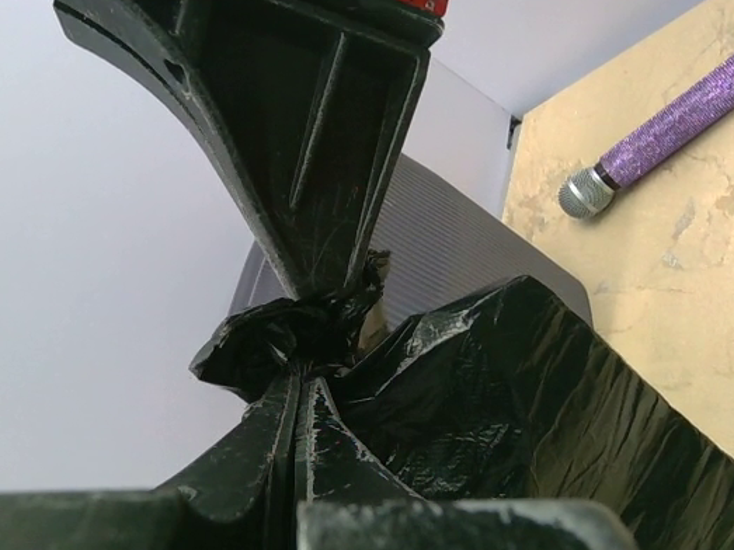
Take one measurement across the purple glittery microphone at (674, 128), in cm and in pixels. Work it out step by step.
Physical size: about 3.9 cm
Endpoints: (661, 111), (686, 144)
Size in pixels = sqrt((686 - 661)^2 + (144 - 111)^2) = 41 px
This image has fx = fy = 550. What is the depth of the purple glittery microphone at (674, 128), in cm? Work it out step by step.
Distance from the camera = focal length * physical size / size in pixels = 550 * 3.9 / 41 = 52.3 cm
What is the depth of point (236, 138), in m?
0.14
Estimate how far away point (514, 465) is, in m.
0.14
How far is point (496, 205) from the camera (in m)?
0.81
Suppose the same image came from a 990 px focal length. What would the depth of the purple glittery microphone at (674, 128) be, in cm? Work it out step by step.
Distance from the camera = focal length * physical size / size in pixels = 990 * 3.9 / 41 = 94.2 cm
